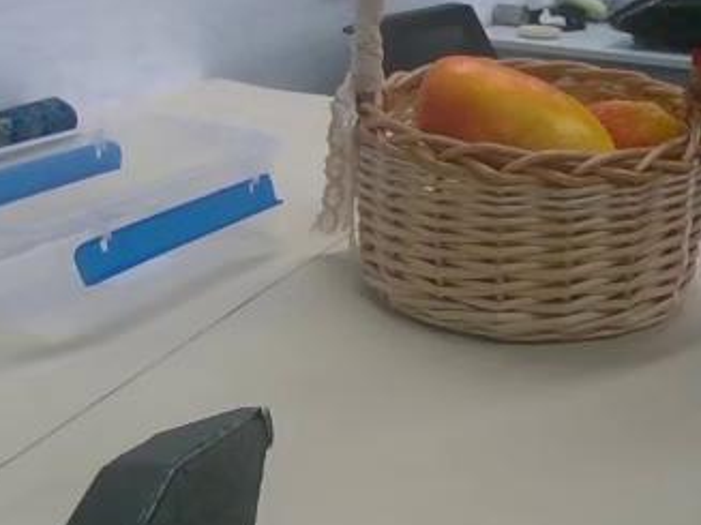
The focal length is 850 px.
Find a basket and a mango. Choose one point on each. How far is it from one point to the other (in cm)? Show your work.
Basket: at (494, 241), depth ≈ 39.4 cm
Mango: at (474, 99), depth ≈ 42.7 cm
Gap in the image plane ≈ 7.7 cm
Depth gap = 42.7 - 39.4 = 3.3 cm
Distance = √(gap in the image plane² + depth gap²) = √(7.7² + 3.3²) = 8.4 cm
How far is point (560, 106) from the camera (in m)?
0.427
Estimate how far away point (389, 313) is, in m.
0.444
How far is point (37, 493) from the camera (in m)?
0.316
